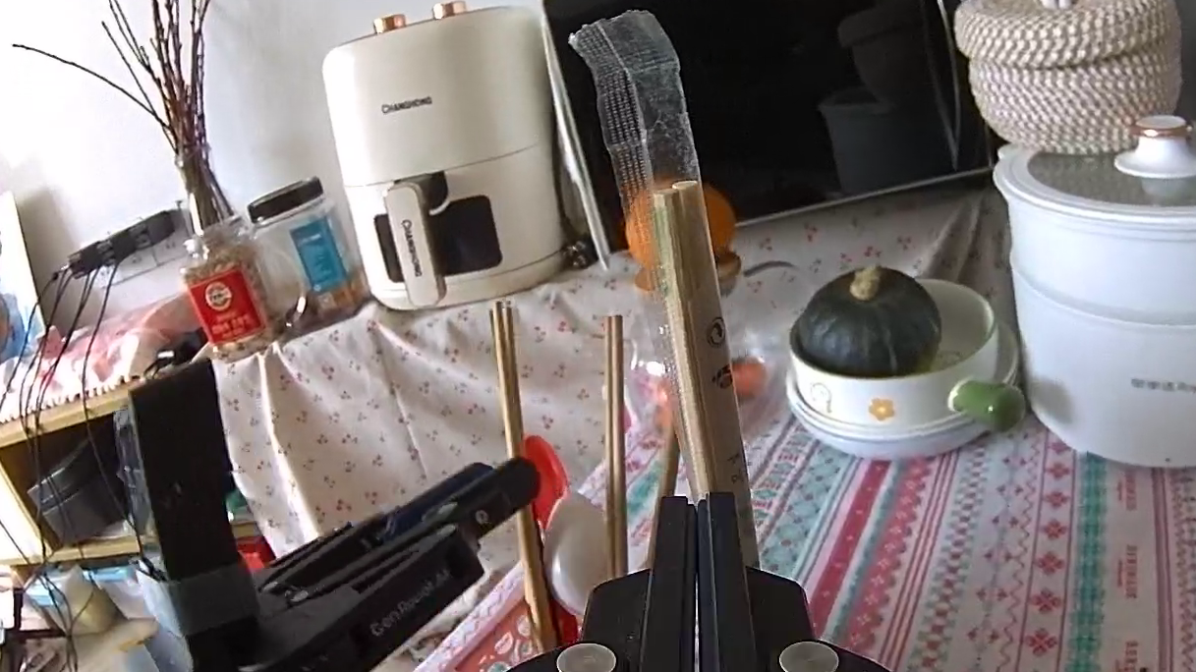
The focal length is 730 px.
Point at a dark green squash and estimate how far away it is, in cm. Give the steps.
Position in the image: (871, 323)
Endpoints: (795, 322), (940, 322)
Size in the image = 940 - 795 = 145 px
Actual size ≈ 10.5 cm
Distance = focal length · actual size / size in the image = 730 · 10.5 / 145 = 52.9 cm
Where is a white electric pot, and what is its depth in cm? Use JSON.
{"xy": [1149, 256], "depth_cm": 34.1}
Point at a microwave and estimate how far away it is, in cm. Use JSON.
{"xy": [827, 88], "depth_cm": 63.4}
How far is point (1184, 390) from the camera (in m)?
0.36
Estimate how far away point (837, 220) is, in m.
0.71
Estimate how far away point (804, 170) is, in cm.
66.1
